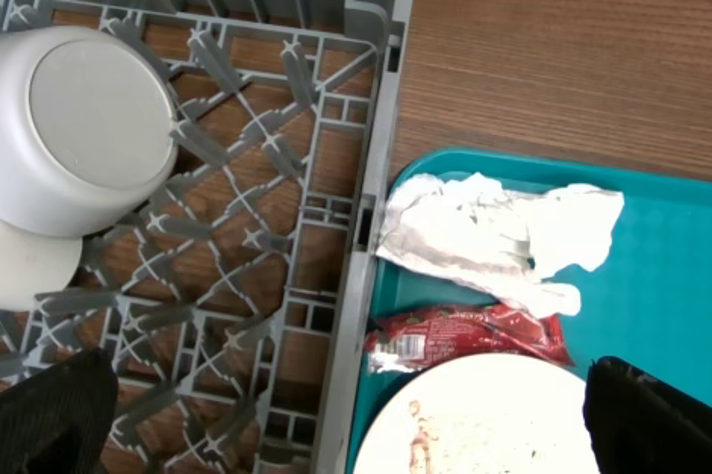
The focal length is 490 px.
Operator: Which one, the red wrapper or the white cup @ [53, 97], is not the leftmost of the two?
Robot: the red wrapper
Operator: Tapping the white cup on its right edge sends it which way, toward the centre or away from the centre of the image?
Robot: away from the centre
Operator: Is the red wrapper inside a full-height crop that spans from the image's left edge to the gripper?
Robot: no
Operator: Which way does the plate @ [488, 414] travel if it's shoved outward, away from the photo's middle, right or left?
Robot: right
